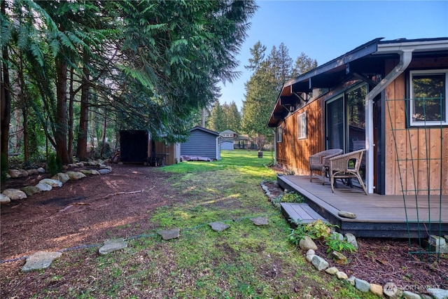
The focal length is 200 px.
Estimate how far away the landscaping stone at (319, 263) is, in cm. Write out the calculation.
Endpoints: (312, 257), (326, 268)
Physical span ≈ 17.8 cm
Apparent span = √((326 − 312)² + (268 − 257)²) = 18 px
Distance = focal length × physical span / apparent span = 200 × 17.8 / 18 = 197.8 cm
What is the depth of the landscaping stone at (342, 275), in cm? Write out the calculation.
Endpoints: (336, 275), (347, 276)
Physical span ≈ 10.7 cm
Apparent span = √((347 − 336)² + (276 − 275)²) = 11 px
Distance = focal length × physical span / apparent span = 200 × 10.7 / 11 = 194.5 cm
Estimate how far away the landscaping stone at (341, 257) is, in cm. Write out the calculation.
Endpoints: (331, 252), (347, 264)
Physical span ≈ 19.7 cm
Apparent span = √((347 − 331)² + (264 − 252)²) = 20 px
Distance = focal length × physical span / apparent span = 200 × 19.7 / 20 = 197.0 cm
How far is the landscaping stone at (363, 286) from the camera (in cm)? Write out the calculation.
Endpoints: (354, 283), (370, 287)
Physical span ≈ 13.4 cm
Apparent span = √((370 − 354)² + (287 − 283)²) = 16 px
Distance = focal length × physical span / apparent span = 200 × 13.4 / 16 = 167.5 cm
